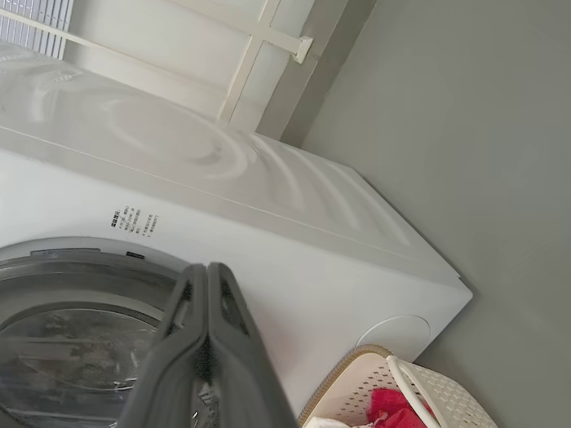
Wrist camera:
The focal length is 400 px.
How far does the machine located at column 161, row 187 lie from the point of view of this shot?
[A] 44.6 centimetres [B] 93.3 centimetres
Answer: [A]
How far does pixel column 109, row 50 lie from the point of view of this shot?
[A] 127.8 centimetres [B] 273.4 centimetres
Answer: [A]
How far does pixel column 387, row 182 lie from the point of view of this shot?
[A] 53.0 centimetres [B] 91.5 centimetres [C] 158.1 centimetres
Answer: [B]
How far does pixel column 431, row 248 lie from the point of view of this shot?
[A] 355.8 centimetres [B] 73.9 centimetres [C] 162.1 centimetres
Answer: [B]
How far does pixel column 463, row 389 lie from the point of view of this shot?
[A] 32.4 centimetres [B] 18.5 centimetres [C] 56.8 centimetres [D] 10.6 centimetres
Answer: [C]
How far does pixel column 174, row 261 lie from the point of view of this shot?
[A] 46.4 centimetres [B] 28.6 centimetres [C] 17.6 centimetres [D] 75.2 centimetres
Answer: [A]
